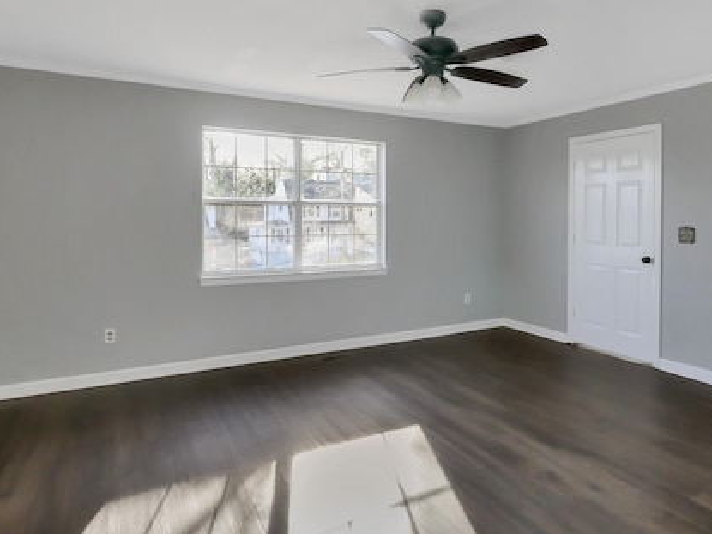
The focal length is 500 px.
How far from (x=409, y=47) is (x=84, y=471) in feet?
9.29

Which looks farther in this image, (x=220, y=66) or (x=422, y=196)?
(x=422, y=196)

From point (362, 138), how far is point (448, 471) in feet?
11.2

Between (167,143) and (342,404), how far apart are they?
254cm

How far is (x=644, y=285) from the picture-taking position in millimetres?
4414

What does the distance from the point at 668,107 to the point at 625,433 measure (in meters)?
2.83

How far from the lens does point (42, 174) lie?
12.4 feet

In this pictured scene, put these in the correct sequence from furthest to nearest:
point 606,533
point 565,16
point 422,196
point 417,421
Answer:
point 422,196, point 417,421, point 565,16, point 606,533

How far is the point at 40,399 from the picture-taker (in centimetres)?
377

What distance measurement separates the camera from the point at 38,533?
2185 mm

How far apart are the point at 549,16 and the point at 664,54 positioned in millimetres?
1225

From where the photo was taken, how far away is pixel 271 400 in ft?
12.1

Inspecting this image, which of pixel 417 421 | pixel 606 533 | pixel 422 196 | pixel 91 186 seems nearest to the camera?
pixel 606 533

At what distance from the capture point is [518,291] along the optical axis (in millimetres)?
5747

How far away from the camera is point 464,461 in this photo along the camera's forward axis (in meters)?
2.72

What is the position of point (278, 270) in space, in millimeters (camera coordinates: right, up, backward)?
(-711, -32, -4692)

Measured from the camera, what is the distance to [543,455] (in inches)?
108

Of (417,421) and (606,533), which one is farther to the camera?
(417,421)

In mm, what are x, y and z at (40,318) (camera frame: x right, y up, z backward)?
(-2339, -384, -3824)

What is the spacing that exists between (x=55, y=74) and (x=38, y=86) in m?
0.15

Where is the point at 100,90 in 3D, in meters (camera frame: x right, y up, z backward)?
(-1.96, 1.36, -3.93)

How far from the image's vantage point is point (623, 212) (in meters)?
4.56
